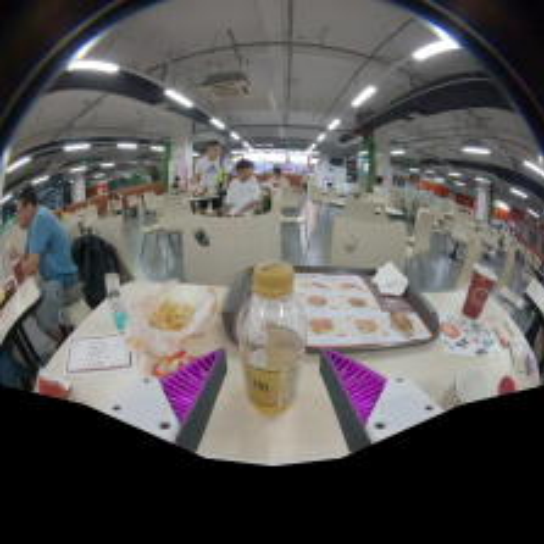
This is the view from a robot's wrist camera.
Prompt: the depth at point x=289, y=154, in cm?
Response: 652.9

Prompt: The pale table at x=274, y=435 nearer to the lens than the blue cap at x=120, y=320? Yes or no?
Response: yes

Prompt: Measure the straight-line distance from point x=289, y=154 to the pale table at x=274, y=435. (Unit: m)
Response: 7.633

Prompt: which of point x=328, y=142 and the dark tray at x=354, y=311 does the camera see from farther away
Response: point x=328, y=142

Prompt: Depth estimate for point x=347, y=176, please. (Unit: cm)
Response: 628.9

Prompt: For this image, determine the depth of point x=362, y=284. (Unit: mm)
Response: 497

